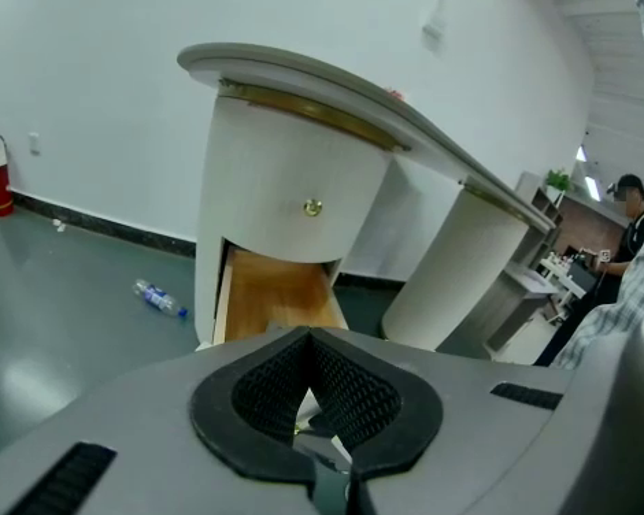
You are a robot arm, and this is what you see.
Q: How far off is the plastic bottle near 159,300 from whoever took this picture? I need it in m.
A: 0.605 metres
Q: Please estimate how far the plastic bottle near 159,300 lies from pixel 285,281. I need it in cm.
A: 48.8 centimetres
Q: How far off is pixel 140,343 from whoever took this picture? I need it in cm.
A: 51.3 centimetres
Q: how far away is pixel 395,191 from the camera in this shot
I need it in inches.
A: 35.3 inches
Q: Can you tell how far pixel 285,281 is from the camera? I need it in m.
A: 0.524 metres
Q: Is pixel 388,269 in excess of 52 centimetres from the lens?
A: yes
